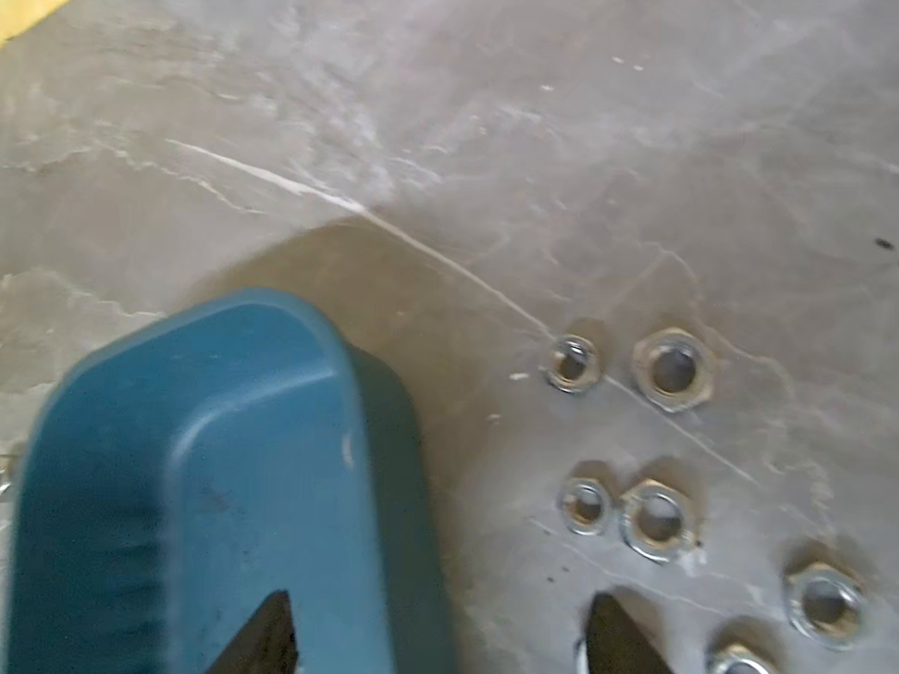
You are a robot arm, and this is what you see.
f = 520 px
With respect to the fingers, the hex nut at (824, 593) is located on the right.
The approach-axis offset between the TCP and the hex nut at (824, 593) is 4.0 cm.
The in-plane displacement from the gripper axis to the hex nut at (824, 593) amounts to 11.3 cm to the right and 4.4 cm down.
